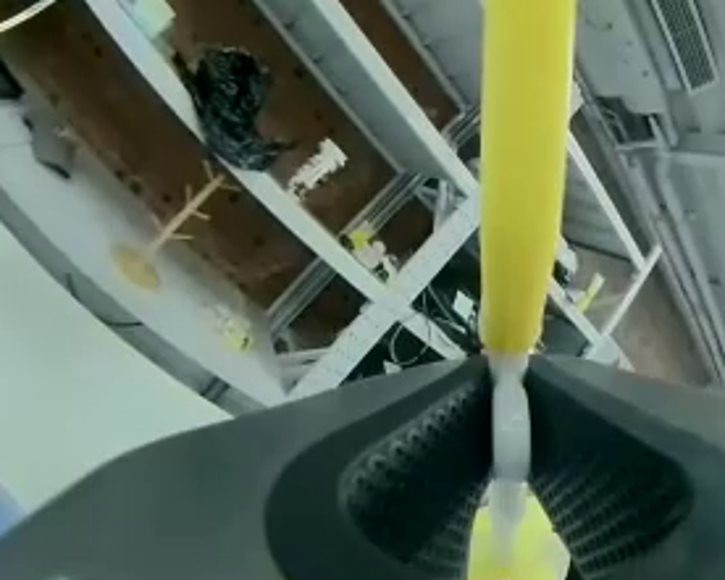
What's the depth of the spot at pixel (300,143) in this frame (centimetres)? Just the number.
160
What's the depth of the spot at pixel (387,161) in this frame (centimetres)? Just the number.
172
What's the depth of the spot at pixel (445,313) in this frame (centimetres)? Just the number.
139
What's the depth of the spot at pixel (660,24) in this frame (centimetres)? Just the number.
107
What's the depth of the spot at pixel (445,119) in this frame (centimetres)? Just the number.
171
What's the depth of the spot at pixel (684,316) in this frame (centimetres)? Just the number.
302
